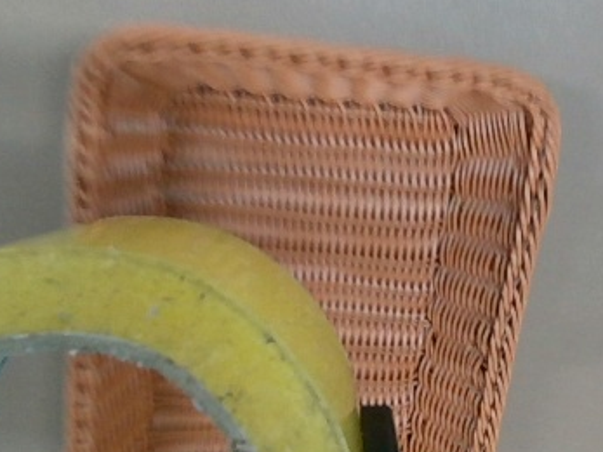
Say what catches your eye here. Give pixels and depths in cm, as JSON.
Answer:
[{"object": "basket", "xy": [381, 228], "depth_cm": 39.2}, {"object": "tape", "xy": [138, 334], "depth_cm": 11.9}]

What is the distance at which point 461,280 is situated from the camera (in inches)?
15.12

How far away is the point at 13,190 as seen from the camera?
385mm

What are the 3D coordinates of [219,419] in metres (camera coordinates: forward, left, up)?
(0.120, 0.014, -0.034)

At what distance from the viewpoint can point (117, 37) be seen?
31.1cm

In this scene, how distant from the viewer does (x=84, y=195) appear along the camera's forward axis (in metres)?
0.333

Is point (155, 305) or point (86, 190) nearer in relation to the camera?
point (155, 305)

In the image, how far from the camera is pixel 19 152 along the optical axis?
14.92 inches

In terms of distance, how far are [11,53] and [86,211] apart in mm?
101

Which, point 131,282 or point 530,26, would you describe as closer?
point 131,282

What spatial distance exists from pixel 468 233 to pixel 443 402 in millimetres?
106

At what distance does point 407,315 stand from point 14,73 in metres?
0.258

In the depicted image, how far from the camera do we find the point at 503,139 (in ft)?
1.143

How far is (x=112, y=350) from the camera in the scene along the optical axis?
0.394 ft

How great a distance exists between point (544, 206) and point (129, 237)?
0.260 m

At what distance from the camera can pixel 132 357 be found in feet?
0.394

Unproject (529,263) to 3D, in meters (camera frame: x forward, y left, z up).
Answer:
(0.345, -0.120, -0.020)

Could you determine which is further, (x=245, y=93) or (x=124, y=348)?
(x=245, y=93)
